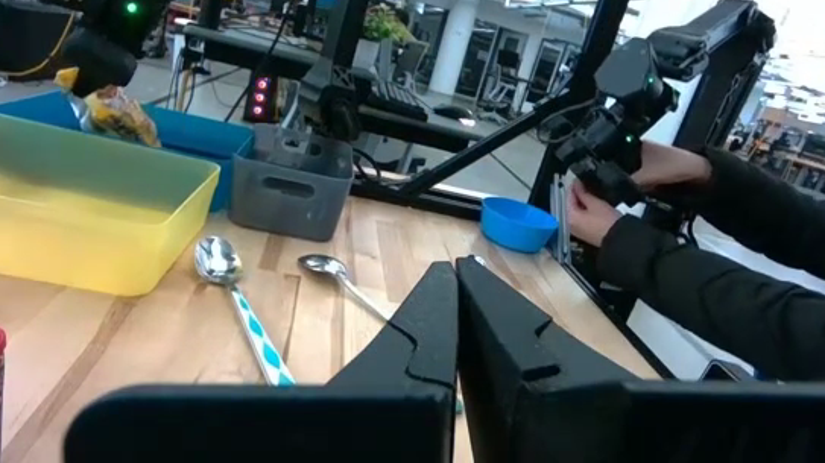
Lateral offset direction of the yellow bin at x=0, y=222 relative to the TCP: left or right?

Left.

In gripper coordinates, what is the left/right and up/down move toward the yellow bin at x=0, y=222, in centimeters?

30.5 cm left, 8.5 cm down.

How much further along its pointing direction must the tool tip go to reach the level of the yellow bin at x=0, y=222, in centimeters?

22.8 cm.

